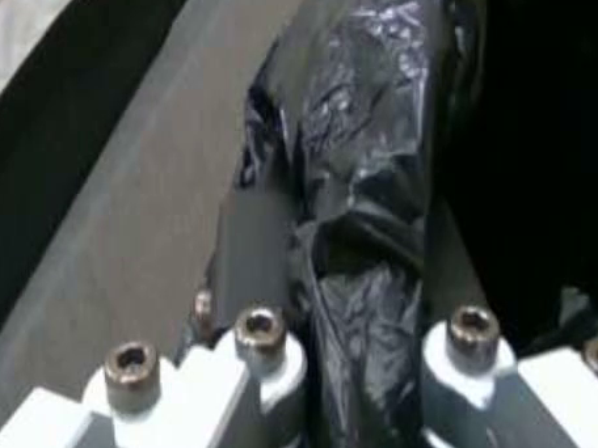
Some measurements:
Input: what is distance of point (148, 375) to the camera
Output: About 9.1 cm
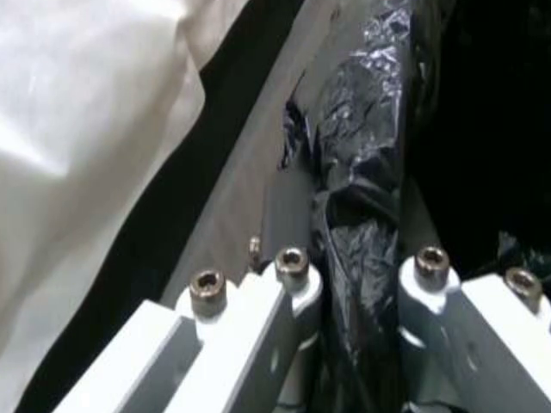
Input: what is distance of point (9, 47) to the camera
Output: About 22.9 cm
